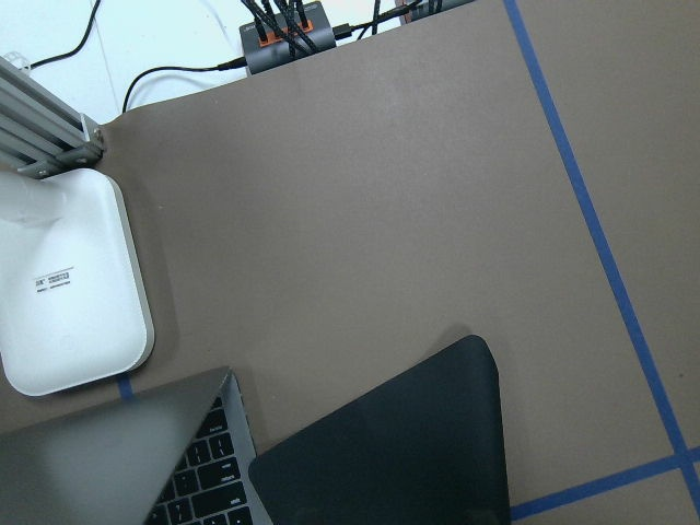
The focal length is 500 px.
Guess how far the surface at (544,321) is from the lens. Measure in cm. 39.4 cm
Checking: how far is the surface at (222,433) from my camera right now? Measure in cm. 38.9 cm
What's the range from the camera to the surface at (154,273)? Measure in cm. 41.6 cm
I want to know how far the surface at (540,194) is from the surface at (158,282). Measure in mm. 320 mm
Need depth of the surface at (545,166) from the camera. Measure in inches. 16.1 in
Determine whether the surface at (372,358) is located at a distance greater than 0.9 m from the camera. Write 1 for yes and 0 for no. 0
